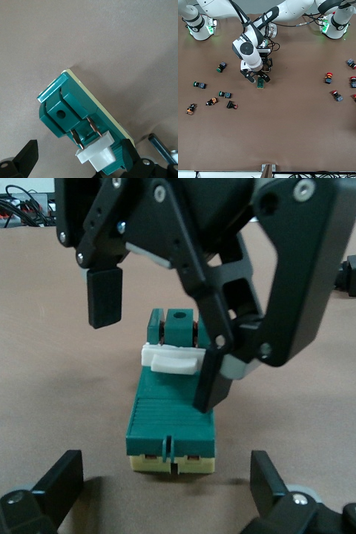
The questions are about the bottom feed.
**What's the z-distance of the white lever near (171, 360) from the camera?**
Measured from the camera, the white lever near (171, 360) is 15.2cm away.

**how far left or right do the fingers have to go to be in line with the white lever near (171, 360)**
The left-right offset of the white lever near (171, 360) with respect to the end effector is 0.3cm to the right.

